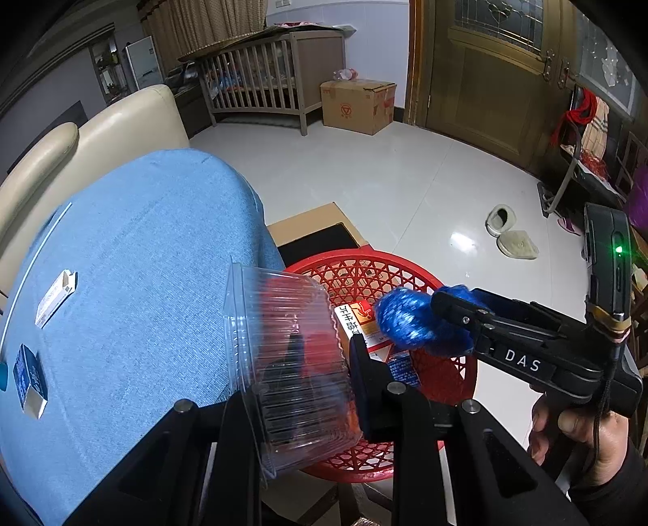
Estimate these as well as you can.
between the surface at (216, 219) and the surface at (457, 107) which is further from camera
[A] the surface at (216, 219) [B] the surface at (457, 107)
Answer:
[B] the surface at (457, 107)
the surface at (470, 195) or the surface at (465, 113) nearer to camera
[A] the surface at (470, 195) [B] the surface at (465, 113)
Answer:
[A] the surface at (470, 195)
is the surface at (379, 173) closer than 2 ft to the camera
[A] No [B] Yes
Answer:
[A] No
